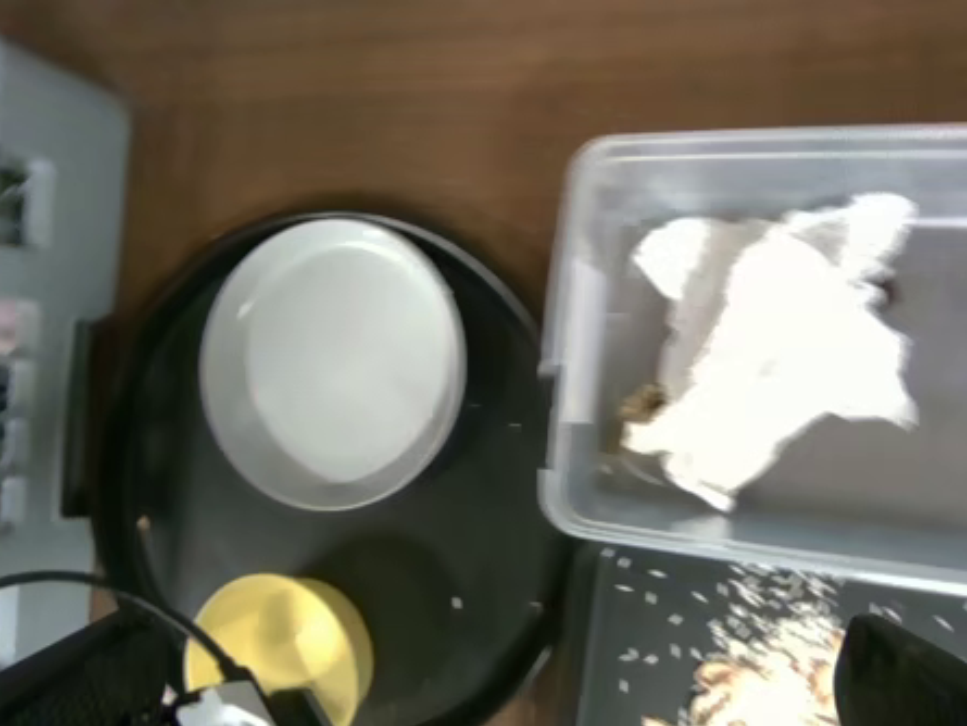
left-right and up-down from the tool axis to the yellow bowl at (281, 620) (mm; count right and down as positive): -144, 262
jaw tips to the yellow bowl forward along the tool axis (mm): 288
